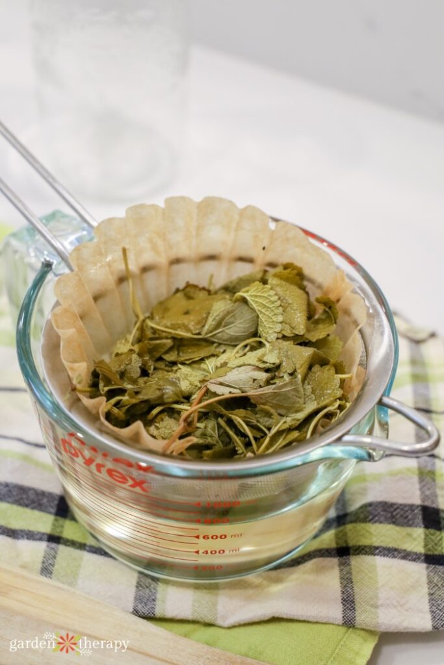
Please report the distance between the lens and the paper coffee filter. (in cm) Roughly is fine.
~53 centimetres
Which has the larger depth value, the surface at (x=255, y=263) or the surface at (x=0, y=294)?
the surface at (x=0, y=294)
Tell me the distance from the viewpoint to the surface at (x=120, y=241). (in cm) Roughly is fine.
~51 centimetres
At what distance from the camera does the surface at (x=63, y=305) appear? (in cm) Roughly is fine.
~48 centimetres
